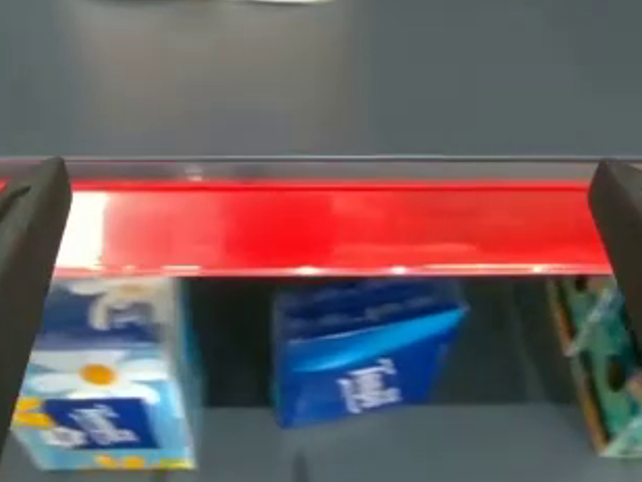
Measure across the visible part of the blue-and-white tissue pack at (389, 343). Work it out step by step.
Physical size: about 14.7 cm
Edge pixels: (274, 360), (453, 334)
Size in pixels = sqrt((453 - 274)^2 + (360 - 334)^2) = 181 px
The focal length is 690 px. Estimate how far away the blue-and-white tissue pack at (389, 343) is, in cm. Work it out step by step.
Depth = focal length * physical size / size in pixels = 690 * 14.7 / 181 = 56.0 cm
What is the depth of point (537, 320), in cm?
69.8
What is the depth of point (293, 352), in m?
0.526
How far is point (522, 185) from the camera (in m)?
0.271
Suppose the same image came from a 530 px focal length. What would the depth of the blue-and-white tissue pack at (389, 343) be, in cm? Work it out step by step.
Depth = focal length * physical size / size in pixels = 530 * 14.7 / 181 = 43.0 cm
